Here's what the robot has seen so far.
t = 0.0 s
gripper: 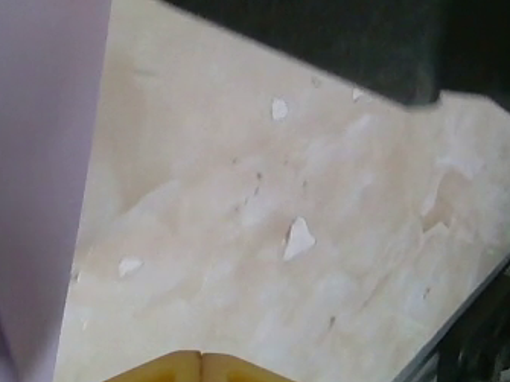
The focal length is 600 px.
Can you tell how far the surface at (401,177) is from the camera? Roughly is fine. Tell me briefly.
219 mm, roughly.
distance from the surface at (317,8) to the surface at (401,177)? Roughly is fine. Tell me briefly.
About 164 mm apart.
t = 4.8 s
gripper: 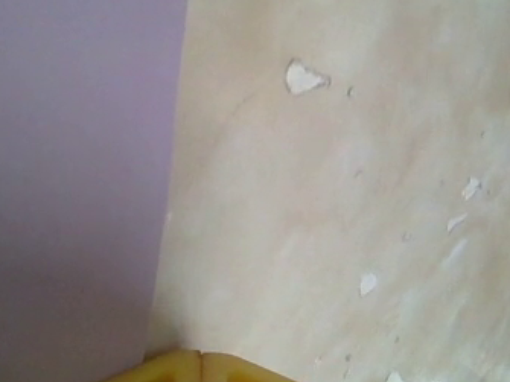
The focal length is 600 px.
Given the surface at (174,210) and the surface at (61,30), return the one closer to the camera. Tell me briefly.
It's the surface at (61,30).
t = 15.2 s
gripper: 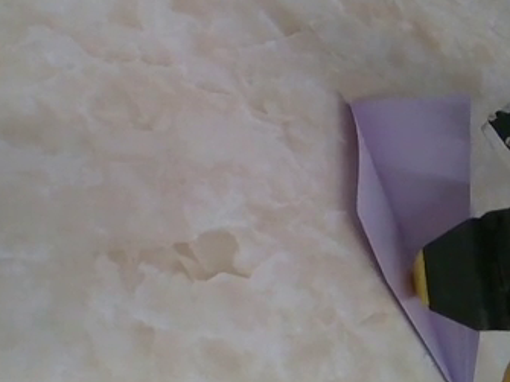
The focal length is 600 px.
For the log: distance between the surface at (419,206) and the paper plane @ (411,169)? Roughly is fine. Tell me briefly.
Just about 28 mm.
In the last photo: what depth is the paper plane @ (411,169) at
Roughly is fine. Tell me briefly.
Depth: 434 mm.
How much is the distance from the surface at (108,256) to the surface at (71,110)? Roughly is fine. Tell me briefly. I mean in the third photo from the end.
Around 32 mm, point to point.
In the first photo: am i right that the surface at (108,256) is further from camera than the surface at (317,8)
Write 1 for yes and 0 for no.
1
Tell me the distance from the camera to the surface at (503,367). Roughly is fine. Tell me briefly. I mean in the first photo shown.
The depth is 371 mm.
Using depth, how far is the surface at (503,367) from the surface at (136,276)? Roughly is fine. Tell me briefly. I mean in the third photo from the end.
310 mm
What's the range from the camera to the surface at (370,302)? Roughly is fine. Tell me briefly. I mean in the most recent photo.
Approximately 367 mm.
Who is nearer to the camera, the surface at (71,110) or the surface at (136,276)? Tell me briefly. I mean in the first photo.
The surface at (71,110) is closer.
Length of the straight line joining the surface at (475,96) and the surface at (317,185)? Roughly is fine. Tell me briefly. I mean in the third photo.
~236 mm
